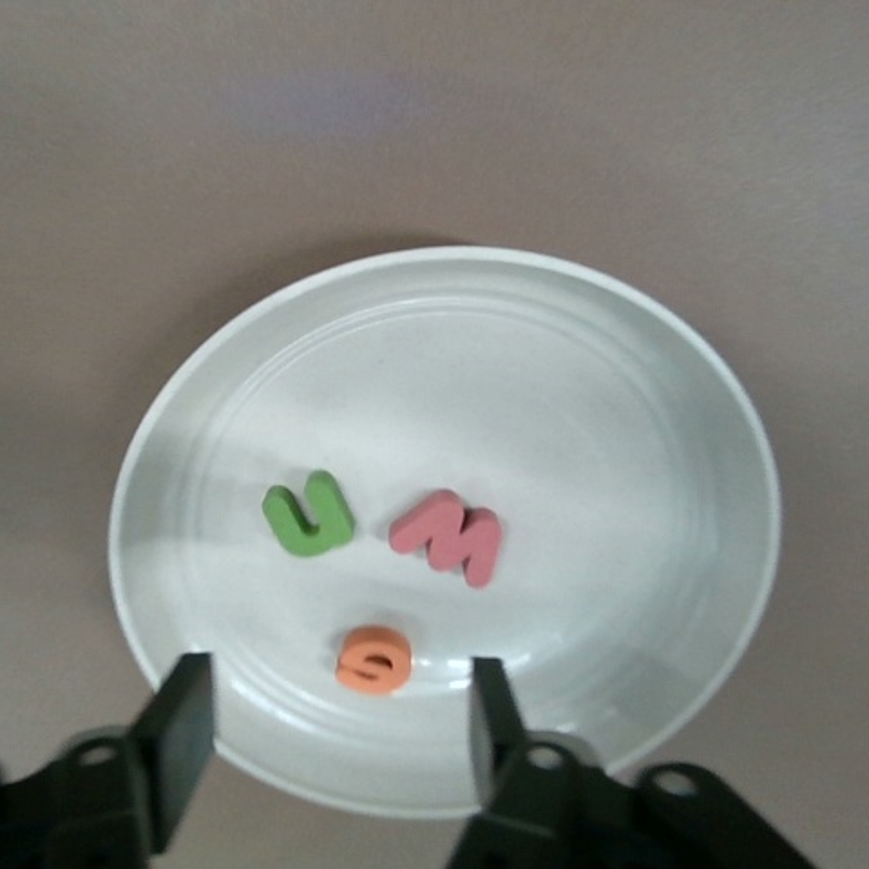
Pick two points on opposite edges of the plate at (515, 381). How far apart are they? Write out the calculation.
Physical size ~ 19.4 cm
Edges: (122, 621), (762, 435)
Size in pixels = sqrt((762 - 122)**2 + (621 - 435)**2) = 666 px
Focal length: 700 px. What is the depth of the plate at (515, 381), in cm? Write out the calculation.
Distance from the camera = focal length * physical size / size in pixels = 700 * 19.4 / 666 = 20.4 cm
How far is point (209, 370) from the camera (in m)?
0.19
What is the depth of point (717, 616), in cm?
22.6
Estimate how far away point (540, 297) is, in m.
0.19
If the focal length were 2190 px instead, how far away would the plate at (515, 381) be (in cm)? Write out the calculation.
Distance from the camera = focal length * physical size / size in pixels = 2190 * 19.4 / 666 = 63.8 cm
